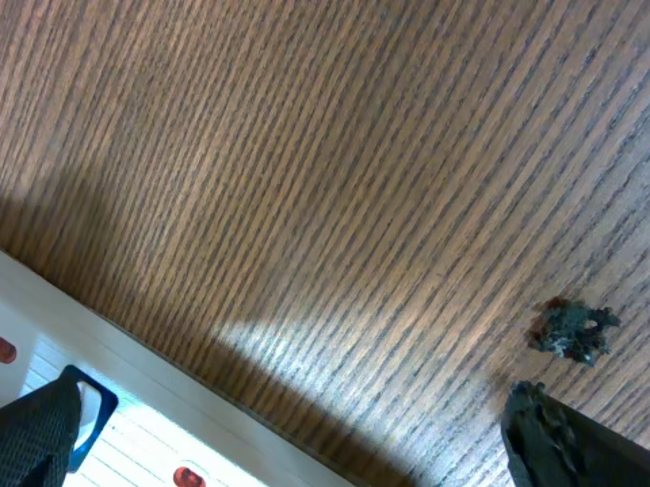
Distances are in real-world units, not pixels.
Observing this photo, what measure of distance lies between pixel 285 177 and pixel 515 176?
49mm

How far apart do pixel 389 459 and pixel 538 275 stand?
57 millimetres

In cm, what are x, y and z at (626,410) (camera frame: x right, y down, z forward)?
(6.4, 3.6, 9.8)

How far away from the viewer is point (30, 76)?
4.17 inches

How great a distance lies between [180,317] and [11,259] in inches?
2.03

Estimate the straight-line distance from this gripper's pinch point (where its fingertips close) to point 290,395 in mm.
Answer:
16

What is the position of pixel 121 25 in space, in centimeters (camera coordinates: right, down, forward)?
(-4.8, -5.2, 10.0)

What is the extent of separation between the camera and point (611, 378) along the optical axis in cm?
9.7

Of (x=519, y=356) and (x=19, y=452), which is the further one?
(x=519, y=356)

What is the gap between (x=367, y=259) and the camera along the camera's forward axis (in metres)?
0.101

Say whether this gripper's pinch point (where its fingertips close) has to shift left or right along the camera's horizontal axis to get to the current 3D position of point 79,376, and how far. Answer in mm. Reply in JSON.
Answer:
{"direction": "left", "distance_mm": 50}

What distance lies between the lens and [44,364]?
9.8 centimetres

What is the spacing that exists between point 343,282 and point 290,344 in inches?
0.82

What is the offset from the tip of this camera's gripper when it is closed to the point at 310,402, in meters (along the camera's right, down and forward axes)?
(0.004, 0.005, 0.015)

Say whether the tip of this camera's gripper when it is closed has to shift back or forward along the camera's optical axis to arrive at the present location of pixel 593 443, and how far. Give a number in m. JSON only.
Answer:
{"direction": "back", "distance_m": 0.023}

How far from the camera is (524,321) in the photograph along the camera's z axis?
0.321 ft

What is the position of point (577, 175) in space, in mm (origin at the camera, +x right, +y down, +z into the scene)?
(50, -14, 91)

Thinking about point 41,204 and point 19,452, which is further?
point 41,204

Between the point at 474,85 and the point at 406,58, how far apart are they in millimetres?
15

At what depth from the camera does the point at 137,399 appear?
0.318 feet

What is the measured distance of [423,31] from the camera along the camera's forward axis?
90 millimetres

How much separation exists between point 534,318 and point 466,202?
2.9 cm

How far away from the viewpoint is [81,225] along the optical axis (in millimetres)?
111

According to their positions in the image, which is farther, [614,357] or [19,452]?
[614,357]

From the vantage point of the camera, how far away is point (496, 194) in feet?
0.309
